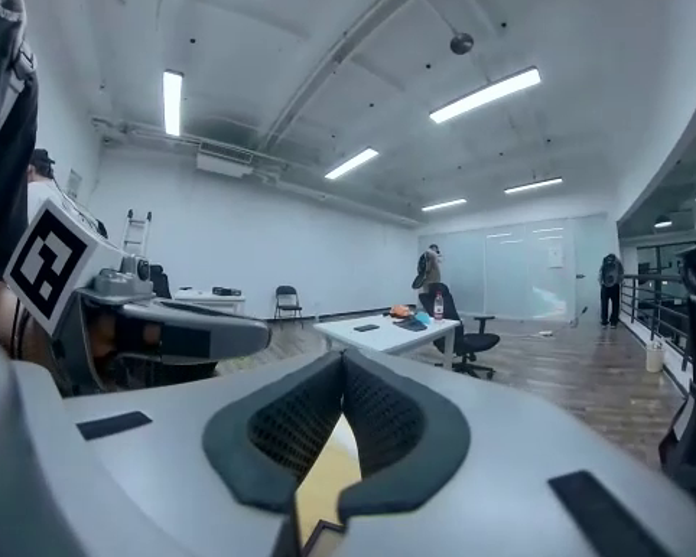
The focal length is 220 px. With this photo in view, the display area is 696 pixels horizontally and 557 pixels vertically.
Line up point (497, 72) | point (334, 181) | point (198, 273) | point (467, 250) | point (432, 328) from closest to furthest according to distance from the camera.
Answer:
point (432, 328), point (497, 72), point (198, 273), point (334, 181), point (467, 250)

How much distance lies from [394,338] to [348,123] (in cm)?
360.7

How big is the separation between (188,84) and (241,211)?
2463mm

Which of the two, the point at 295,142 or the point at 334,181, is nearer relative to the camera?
the point at 295,142

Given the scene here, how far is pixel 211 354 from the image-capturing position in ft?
0.41

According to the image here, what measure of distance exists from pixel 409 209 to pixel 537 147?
3906 mm

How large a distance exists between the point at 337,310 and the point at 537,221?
5.39 meters

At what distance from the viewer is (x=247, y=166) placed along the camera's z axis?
328.5cm

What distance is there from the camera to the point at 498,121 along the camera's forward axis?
2.75 meters

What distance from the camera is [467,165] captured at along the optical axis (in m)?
4.44

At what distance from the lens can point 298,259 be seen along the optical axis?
185.47 inches

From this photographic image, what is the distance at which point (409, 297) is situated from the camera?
693.7cm

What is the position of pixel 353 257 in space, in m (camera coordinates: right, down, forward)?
(0.130, -0.534, 5.590)

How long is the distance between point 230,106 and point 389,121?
2608 mm

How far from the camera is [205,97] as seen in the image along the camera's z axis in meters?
2.10

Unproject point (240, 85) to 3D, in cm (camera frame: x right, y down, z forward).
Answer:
(-143.6, -248.1, 201.1)

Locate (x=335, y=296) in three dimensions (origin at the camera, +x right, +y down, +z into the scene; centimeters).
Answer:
(-29.7, 44.1, 531.8)

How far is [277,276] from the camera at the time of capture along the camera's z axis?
4461mm

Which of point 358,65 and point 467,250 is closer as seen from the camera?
point 358,65

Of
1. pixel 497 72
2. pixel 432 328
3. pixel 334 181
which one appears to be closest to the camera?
pixel 432 328

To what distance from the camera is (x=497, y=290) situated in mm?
4994

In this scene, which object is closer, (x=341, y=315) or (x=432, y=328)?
(x=432, y=328)

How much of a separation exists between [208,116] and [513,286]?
23.692ft
